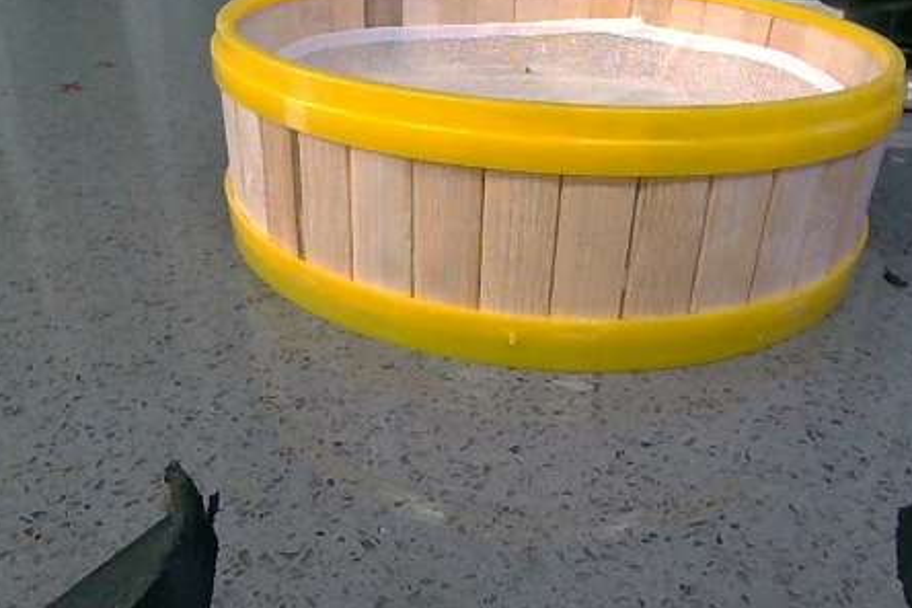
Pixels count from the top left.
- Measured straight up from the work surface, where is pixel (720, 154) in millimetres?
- 58 mm.
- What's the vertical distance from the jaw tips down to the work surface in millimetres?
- 44 mm.
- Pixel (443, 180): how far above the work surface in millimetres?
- 49 mm.
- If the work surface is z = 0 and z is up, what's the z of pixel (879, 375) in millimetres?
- 0 mm.
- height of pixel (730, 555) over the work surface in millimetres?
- 0 mm.
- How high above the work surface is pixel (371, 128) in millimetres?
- 58 mm.
